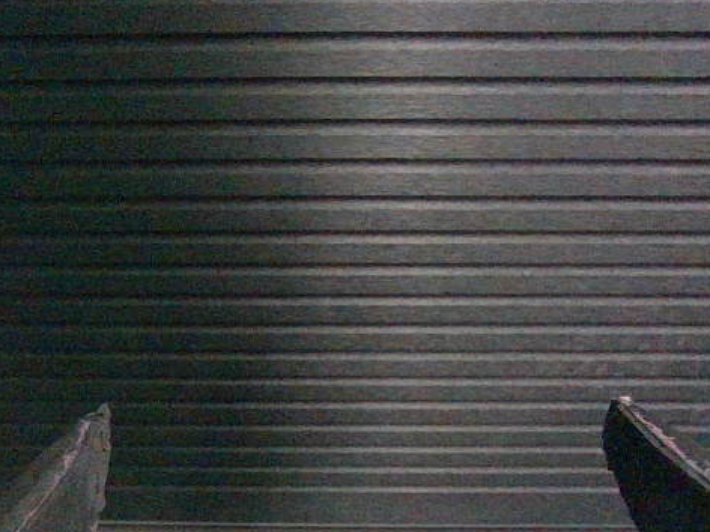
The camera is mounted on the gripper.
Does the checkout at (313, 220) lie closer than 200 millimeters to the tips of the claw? nope
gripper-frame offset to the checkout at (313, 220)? left 2 millimeters, down 76 millimeters, forward 262 millimeters
